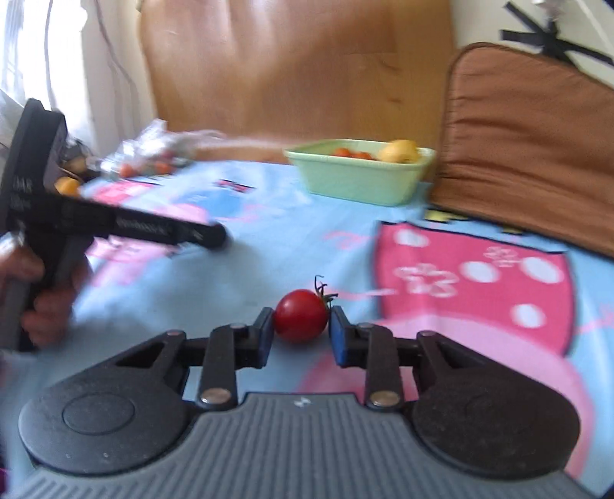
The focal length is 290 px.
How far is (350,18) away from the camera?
0.331 meters

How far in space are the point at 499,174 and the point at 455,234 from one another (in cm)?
20.1

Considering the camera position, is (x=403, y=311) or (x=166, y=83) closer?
(x=403, y=311)

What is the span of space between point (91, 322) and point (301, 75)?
1.560 ft

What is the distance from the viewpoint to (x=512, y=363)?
120mm

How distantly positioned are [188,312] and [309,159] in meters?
0.218

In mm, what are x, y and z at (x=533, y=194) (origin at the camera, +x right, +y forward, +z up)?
(332, 304, 75)

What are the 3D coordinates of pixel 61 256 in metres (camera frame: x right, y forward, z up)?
(-0.149, 0.131, -0.006)

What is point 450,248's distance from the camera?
22.6 cm

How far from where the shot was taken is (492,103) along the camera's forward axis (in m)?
0.302

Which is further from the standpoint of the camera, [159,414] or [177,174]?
[177,174]

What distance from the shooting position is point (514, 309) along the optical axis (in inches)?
6.03

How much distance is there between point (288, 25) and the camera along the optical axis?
385mm

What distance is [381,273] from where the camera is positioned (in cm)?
20.4

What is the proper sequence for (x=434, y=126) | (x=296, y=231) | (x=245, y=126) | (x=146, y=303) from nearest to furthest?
1. (x=146, y=303)
2. (x=296, y=231)
3. (x=434, y=126)
4. (x=245, y=126)

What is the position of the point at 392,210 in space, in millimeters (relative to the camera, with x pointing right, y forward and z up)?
(98, 297, 40)

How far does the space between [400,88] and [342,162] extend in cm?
20.9

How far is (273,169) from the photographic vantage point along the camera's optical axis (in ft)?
1.547

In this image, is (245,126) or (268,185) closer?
(268,185)

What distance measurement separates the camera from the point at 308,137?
51.0 centimetres

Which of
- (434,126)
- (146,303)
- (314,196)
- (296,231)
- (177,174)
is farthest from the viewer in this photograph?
(177,174)

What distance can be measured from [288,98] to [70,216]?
1.490 ft

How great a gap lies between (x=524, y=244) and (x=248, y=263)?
0.262m
